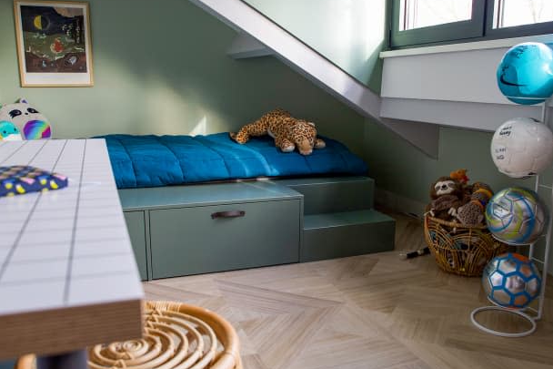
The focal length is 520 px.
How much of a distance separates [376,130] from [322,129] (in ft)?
1.51

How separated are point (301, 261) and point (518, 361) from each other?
1.26m

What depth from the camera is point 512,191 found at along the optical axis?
77.6 inches

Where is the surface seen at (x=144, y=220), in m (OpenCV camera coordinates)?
(-0.63, 0.17, 2.51)

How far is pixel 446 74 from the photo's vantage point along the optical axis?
2.48 metres

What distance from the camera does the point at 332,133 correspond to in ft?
14.6

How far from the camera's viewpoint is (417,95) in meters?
2.73

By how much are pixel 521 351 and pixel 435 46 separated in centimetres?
152

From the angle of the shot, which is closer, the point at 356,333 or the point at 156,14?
the point at 356,333

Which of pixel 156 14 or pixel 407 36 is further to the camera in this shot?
pixel 156 14

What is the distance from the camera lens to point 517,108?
7.15 ft

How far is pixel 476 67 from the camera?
2.28 meters

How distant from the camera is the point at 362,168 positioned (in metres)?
3.29

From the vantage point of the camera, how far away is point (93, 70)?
3902 millimetres

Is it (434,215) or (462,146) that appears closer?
(434,215)

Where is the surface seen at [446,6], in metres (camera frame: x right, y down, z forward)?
(0.89, -0.93, 2.68)

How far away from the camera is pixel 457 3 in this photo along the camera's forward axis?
259 centimetres

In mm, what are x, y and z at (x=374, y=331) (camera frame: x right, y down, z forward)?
(395, 590, 2070)

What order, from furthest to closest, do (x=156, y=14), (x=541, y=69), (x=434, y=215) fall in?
(x=156, y=14) → (x=434, y=215) → (x=541, y=69)

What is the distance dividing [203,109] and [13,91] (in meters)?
1.34

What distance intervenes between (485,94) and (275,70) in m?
2.30

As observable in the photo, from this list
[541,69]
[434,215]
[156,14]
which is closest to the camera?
[541,69]

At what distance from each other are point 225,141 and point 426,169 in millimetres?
1398
